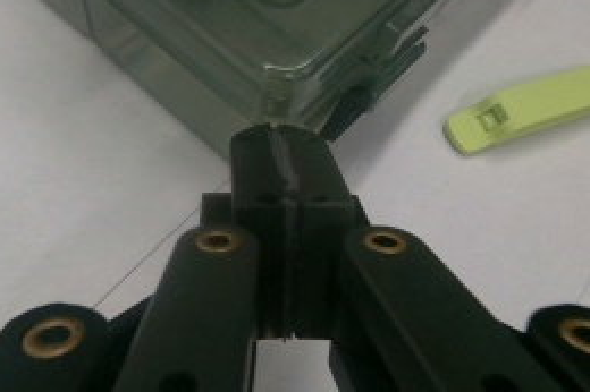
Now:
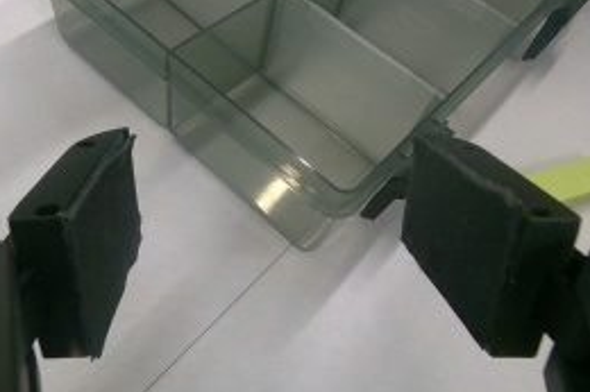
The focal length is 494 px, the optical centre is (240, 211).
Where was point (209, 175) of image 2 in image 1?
[144, 93]
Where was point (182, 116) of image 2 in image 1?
[107, 23]
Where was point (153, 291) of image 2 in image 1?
[72, 227]
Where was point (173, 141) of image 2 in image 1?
[100, 54]
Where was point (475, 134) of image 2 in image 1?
[462, 42]
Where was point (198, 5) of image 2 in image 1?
out of view
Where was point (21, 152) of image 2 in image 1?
out of view
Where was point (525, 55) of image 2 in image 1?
out of view
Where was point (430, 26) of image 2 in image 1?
out of view
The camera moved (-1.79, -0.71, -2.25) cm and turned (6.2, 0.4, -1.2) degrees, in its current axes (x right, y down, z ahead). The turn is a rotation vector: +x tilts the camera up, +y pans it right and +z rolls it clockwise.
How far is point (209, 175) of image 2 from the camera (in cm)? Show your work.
In image 1: (144, 93)
Lens distortion: small
With the camera's turn undone = (144, 93) rotated by (-6.2, -0.4, 1.2) degrees = (144, 146)
Parallax in x = 144 − 209 = -65 px
Pixels from centre = 144 − 240 = -96 px
Depth = (focal length × move right − pixels from centre × move ahead) ÷ parallax = (494 × (-1.79) − (-96) × (-2.25)) ÷ (-65) = (-884.26 − 216) ÷ (-65) = -1100.26 ÷ (-65) = 16.9 cm
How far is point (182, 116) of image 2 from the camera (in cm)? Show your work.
In image 1: (107, 23)
Lens distortion: small
With the camera's turn undone = (107, 23) rotated by (-6.2, -0.4, 1.2) degrees = (111, 79)
Parallax in x = 111 − 182 = -71 px
Pixels from centre = 111 − 240 = -129 px
Depth = (focal length × move right − pixels from centre × move ahead) ÷ parallax = (494 × (-1.79) − (-129) × (-2.25)) ÷ (-71) = (-884.26 − 290.25) ÷ (-71) = -1174.51 ÷ (-71) = 16.5 cm
